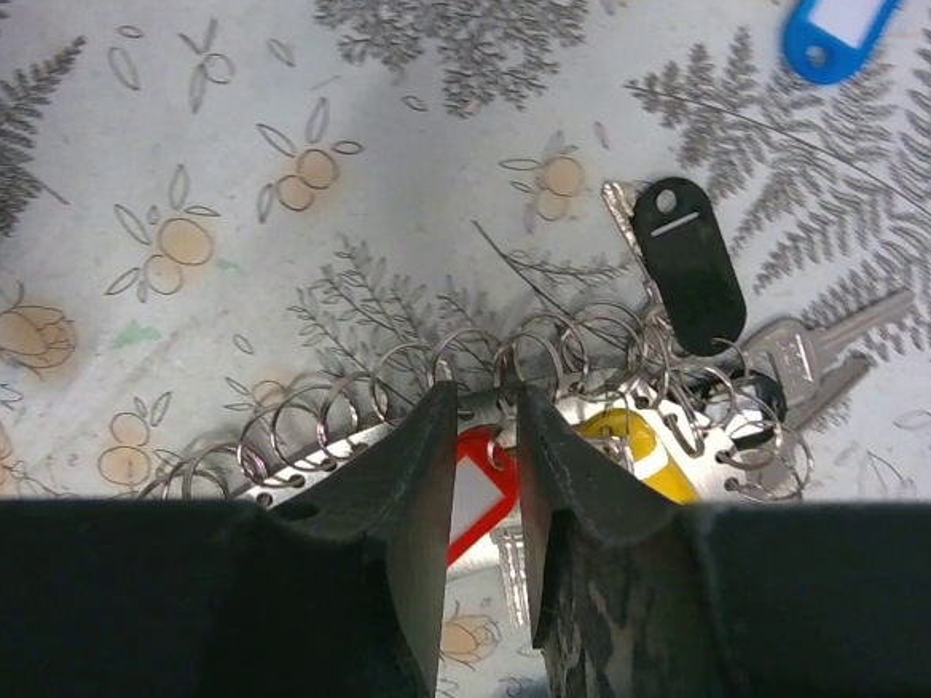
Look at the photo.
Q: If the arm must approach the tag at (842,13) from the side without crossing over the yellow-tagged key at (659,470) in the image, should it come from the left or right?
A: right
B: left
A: A
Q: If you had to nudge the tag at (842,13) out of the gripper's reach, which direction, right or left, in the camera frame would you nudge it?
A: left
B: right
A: B
